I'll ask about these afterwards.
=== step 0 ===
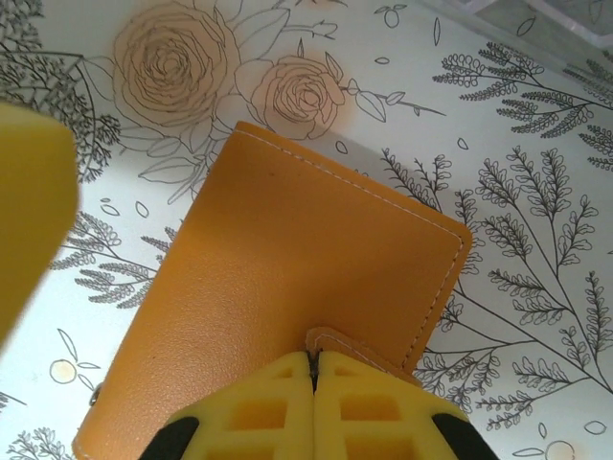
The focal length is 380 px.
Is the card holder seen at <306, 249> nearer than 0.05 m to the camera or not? No.
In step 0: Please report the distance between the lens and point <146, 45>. Point <146, 45> sits about 0.117 m away.
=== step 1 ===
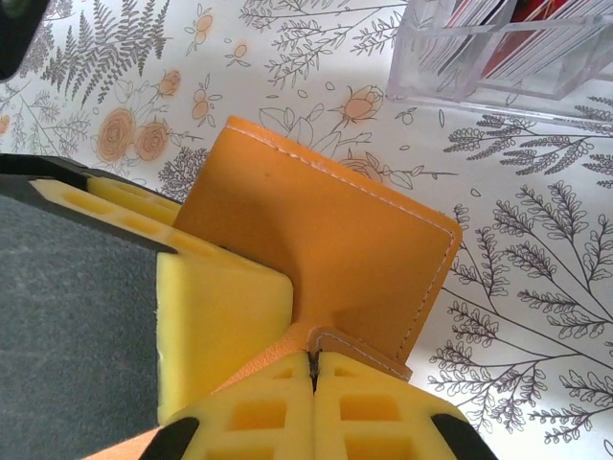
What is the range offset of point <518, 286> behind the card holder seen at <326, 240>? by 0.034 m
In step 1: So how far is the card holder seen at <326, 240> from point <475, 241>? It's about 0.074 m.
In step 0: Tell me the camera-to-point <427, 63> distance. Close to 0.116 m.
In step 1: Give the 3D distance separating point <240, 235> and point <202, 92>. 0.160 m
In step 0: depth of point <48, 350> Estimated at 0.119 m.
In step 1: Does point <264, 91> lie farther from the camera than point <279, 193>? Yes.
